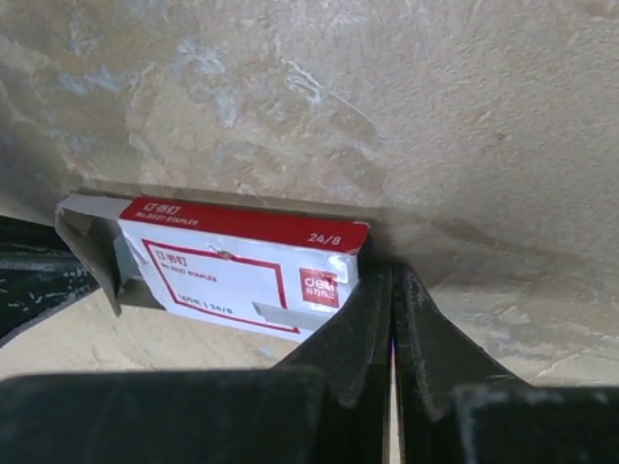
measured depth of the surface at (434, 370) = 8 cm
the surface at (383, 117) camera distance = 12 cm
the surface at (476, 281) observed depth = 14 cm
the surface at (361, 312) distance from the surface at (227, 143) = 6 cm
camera-nearest of the surface at (361, 312) and the surface at (158, 192) = the surface at (361, 312)
measured distance the surface at (158, 192) to the surface at (383, 117) = 7 cm
camera-to-surface at (227, 143) distance = 14 cm
3D dist the surface at (283, 76) to the surface at (476, 281) = 7 cm
